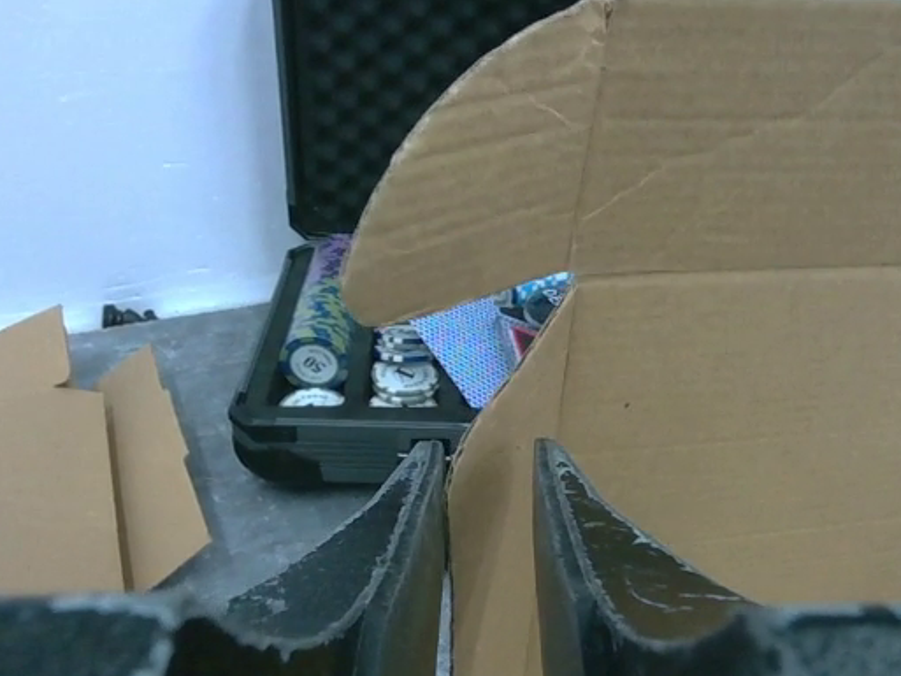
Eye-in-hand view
Q: What distance is the box at [877, 369] from the robot's fingertips?
A: 10.4 centimetres
Q: fingertips to the foam-lined black case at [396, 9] under 100 centimetres? Yes or no?
A: yes
